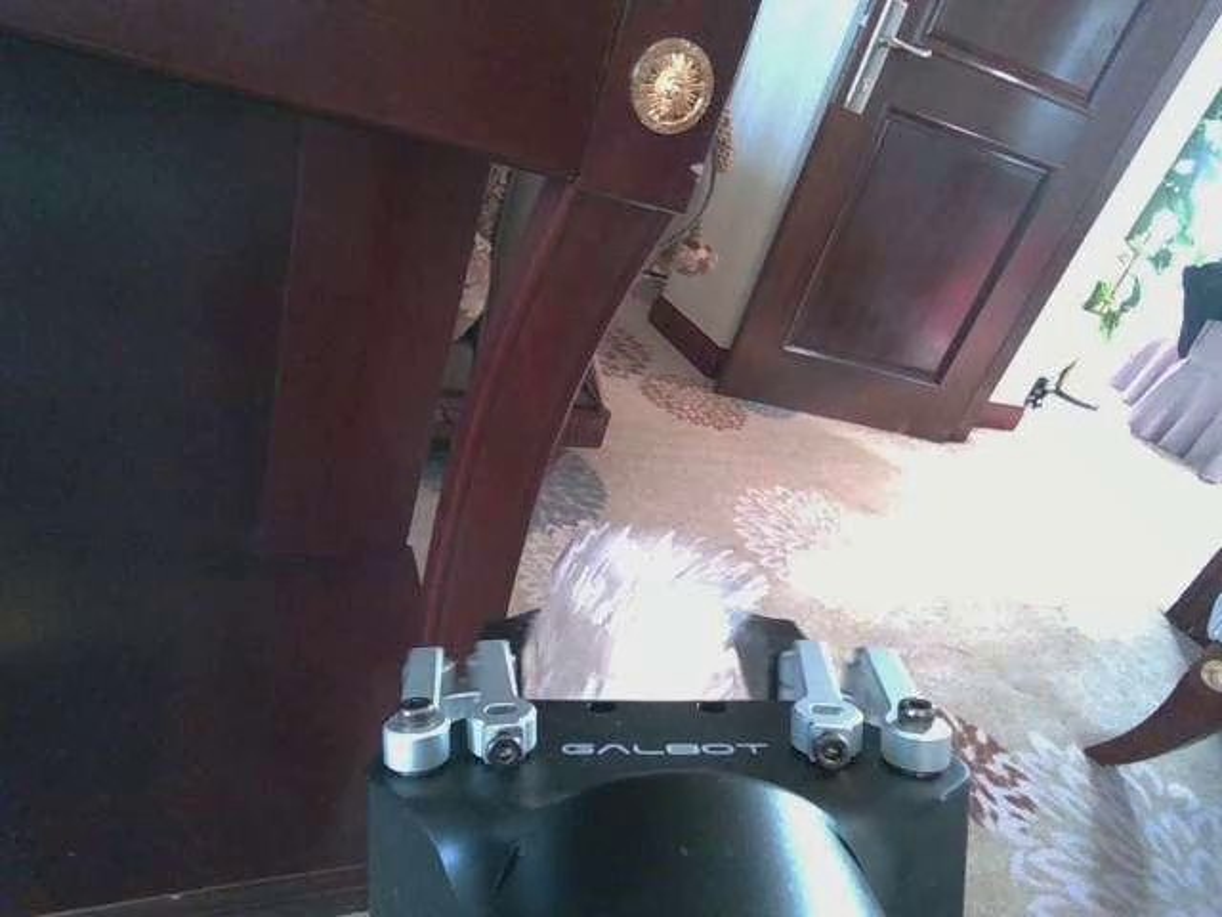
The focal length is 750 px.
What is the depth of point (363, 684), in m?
0.76
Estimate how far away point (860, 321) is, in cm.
192.8
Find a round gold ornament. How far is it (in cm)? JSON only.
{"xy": [673, 85], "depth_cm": 36.1}
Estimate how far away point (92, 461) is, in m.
0.73
